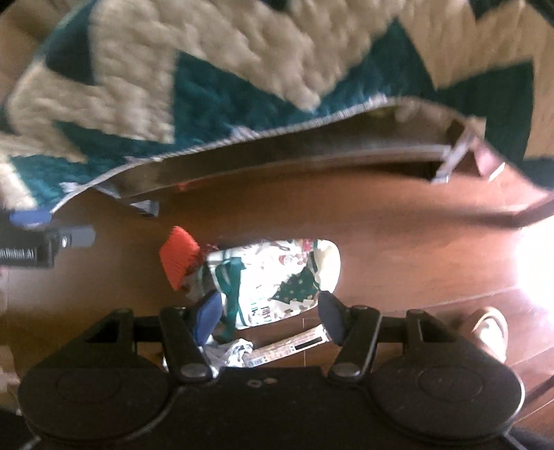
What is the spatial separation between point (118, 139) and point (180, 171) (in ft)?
0.524

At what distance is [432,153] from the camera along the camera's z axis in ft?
1.001

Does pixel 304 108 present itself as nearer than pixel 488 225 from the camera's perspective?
Yes

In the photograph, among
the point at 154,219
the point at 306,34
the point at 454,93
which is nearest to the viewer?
the point at 306,34

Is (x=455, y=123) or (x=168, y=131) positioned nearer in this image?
(x=168, y=131)

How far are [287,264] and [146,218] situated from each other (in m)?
0.349

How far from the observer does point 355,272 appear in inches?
15.32

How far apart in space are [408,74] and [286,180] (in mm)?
299

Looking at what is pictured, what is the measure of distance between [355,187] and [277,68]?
0.291 meters

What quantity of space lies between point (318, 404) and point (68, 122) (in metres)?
0.282

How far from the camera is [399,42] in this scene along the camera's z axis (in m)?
0.129

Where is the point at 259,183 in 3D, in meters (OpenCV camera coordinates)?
(-0.021, -0.095, 0.463)

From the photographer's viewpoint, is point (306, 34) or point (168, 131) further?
point (168, 131)

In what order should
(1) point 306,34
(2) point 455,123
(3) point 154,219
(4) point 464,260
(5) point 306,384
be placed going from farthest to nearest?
(3) point 154,219, (4) point 464,260, (2) point 455,123, (1) point 306,34, (5) point 306,384

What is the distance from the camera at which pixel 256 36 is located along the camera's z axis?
13.3 cm

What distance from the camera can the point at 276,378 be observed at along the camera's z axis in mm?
55

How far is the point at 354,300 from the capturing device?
1.250 ft

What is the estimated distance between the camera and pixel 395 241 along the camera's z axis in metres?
0.381

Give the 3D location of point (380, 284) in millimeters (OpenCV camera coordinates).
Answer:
(172, 75, 375)

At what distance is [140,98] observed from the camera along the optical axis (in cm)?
17.2

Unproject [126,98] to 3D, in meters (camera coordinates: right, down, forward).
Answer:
(-0.119, -0.113, 0.167)

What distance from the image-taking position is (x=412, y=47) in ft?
0.436

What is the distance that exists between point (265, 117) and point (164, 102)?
0.092 m
